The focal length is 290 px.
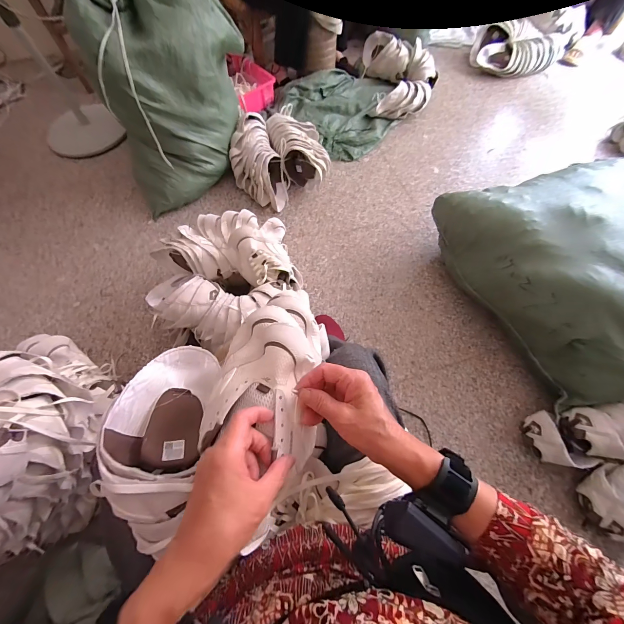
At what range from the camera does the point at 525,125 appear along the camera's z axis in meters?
1.446

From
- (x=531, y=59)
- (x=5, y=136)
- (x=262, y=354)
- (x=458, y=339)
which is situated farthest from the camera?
(x=531, y=59)

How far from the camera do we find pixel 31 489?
48.9 cm

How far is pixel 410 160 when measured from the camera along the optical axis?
4.363ft

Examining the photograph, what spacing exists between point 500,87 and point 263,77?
1.286 m

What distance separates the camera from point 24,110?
133.1 cm

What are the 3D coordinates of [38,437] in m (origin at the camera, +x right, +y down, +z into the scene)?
(-0.473, 0.217, 0.501)

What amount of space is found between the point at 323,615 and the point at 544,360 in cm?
87.1

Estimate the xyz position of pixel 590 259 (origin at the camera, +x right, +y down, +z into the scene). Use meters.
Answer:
(0.716, -0.135, 0.744)

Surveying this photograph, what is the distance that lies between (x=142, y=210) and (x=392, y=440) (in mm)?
1299

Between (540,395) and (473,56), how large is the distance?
1881 mm

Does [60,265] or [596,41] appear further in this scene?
[596,41]

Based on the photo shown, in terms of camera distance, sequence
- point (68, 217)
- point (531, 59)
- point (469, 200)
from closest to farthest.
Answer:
point (469, 200) → point (68, 217) → point (531, 59)

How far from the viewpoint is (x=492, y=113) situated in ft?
4.824

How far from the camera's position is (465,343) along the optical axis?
96.3 cm

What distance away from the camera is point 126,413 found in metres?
0.389

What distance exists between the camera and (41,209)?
1.161 m

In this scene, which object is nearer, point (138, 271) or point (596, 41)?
point (138, 271)

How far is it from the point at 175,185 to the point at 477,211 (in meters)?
1.052

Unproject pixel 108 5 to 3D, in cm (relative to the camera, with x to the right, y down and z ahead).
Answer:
(-55.6, -83.7, 79.0)

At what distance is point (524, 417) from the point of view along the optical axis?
0.856 meters

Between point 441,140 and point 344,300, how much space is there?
102.5 cm

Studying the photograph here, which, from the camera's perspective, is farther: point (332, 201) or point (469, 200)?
point (332, 201)
